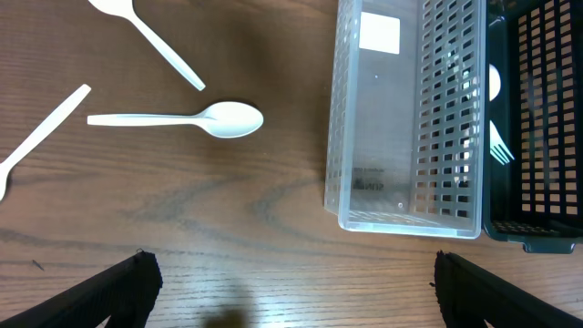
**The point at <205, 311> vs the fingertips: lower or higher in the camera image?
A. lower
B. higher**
A. lower

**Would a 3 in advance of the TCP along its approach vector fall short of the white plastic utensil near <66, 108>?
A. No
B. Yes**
B. Yes

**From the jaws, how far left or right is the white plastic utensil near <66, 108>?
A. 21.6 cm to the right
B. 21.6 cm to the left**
B. 21.6 cm to the left

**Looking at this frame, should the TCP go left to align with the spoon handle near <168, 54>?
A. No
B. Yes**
B. Yes

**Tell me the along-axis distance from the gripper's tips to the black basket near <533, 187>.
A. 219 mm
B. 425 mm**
A. 219 mm

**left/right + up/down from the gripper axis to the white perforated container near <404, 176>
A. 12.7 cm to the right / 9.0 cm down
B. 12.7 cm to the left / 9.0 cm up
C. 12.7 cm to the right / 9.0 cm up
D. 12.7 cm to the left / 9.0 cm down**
A. 12.7 cm to the right / 9.0 cm down

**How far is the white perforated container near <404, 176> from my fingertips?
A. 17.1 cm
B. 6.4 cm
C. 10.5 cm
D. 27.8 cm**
D. 27.8 cm

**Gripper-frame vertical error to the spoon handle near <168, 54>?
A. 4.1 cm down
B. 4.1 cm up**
B. 4.1 cm up

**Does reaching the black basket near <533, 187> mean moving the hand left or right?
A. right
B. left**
A. right

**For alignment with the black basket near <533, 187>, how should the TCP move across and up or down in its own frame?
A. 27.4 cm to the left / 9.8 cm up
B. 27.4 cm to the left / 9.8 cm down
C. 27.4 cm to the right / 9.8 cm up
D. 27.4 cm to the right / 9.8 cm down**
D. 27.4 cm to the right / 9.8 cm down

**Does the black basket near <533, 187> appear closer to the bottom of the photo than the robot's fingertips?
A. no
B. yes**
A. no

